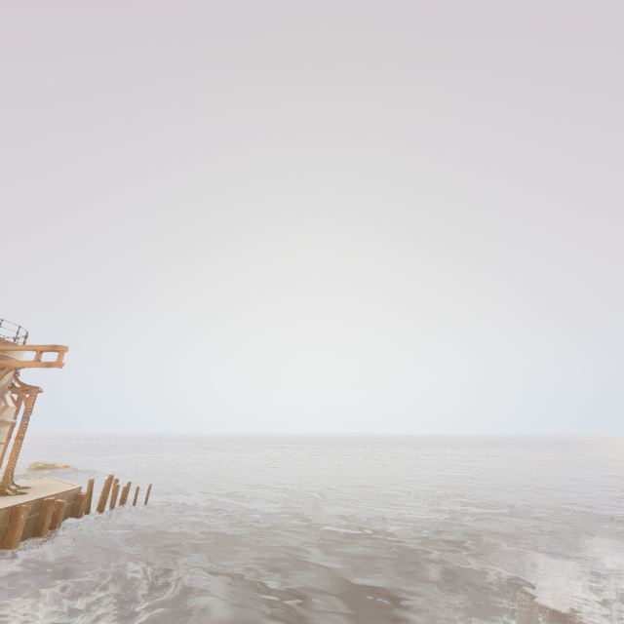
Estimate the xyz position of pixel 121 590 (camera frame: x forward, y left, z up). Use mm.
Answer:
(11062, 6758, -9870)

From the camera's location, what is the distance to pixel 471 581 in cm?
1177

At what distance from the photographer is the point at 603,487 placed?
106 feet

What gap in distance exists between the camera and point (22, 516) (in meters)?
12.8

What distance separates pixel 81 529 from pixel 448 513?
2302 centimetres

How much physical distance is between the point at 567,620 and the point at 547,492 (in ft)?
89.9

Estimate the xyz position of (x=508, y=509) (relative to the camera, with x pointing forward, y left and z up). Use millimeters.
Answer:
(22812, -14365, -14436)

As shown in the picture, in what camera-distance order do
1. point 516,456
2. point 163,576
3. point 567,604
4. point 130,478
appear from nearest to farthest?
1. point 567,604
2. point 163,576
3. point 130,478
4. point 516,456

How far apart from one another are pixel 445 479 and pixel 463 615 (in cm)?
3198

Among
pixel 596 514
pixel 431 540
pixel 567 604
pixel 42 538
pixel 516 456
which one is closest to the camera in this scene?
pixel 567 604

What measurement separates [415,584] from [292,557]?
5.44 meters

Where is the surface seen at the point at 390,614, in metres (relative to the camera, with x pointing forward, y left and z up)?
(9.62, -2.42, -9.33)

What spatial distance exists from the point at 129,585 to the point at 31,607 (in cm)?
317

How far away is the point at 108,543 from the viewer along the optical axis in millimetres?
15695

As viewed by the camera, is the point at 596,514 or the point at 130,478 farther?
the point at 130,478

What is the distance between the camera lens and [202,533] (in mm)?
17219

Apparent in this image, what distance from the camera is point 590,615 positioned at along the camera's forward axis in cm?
873

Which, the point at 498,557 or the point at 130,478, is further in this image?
the point at 130,478

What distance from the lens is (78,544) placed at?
51.0 ft

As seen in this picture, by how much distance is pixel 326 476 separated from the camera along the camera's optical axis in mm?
39750

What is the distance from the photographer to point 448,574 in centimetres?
1233

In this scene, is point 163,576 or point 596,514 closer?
point 163,576

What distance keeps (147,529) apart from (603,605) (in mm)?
20359
